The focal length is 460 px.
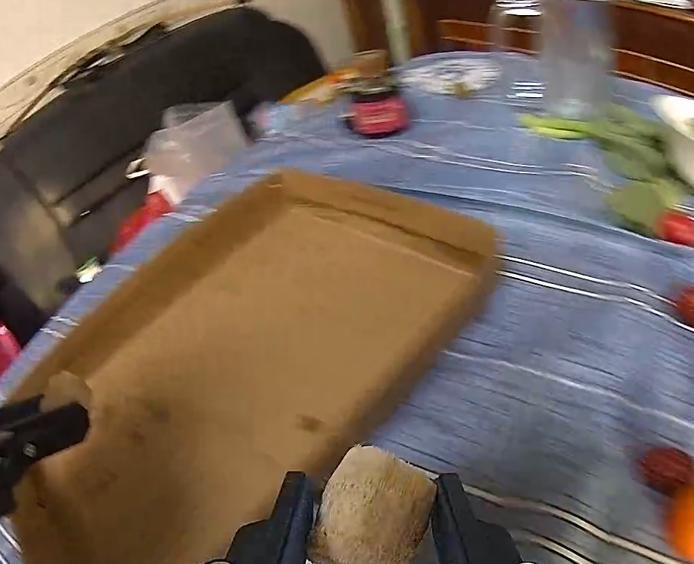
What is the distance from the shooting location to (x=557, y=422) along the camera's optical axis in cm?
19.6

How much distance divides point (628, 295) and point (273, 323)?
221 mm

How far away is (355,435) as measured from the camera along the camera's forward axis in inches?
7.87

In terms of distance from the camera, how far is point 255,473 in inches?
8.29

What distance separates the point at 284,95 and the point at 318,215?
103.6 centimetres

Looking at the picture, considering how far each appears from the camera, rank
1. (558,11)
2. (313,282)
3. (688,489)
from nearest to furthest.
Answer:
(688,489) → (313,282) → (558,11)

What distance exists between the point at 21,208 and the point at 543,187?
1088 mm

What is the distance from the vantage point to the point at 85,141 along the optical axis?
97.6 centimetres

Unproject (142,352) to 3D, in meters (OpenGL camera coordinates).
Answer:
(-0.143, -0.045, -0.299)

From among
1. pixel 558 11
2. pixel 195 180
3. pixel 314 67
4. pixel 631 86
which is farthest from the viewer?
pixel 314 67

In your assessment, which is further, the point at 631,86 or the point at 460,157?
the point at 631,86

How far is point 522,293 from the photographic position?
26.4 centimetres

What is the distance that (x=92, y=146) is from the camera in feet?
3.234

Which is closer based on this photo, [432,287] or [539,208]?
[432,287]

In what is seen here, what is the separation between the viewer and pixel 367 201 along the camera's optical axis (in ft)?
1.047

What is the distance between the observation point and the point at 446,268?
0.953 ft

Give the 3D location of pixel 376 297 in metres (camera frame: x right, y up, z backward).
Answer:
(0.018, -0.010, -0.285)

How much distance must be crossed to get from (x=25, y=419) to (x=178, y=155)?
0.701m

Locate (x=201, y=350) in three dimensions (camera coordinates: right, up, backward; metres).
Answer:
(-0.094, -0.042, -0.285)

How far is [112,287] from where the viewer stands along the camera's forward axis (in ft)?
1.178

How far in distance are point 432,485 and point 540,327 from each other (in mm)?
164

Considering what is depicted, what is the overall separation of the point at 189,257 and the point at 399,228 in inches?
6.20

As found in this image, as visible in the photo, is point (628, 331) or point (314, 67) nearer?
point (628, 331)
